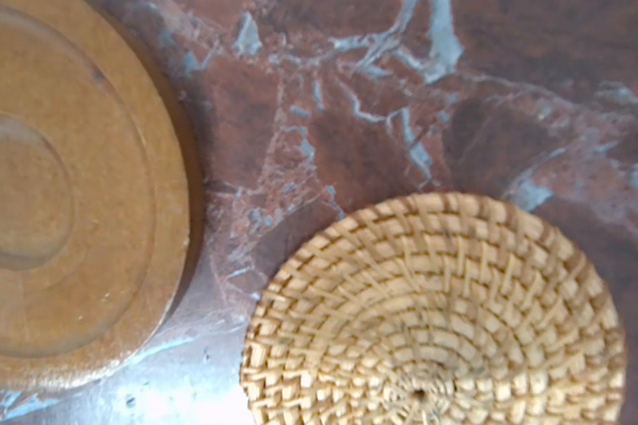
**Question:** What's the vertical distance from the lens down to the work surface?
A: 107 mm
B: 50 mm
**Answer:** A

